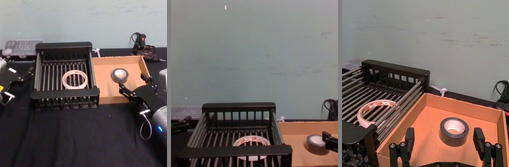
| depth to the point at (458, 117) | 36.1 centimeters |
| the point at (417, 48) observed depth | 48.1 centimeters |
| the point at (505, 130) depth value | 26.9 centimeters |
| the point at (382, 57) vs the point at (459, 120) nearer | the point at (459, 120) |
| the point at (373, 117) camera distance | 35.5 centimeters |
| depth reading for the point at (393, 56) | 53.8 centimeters |
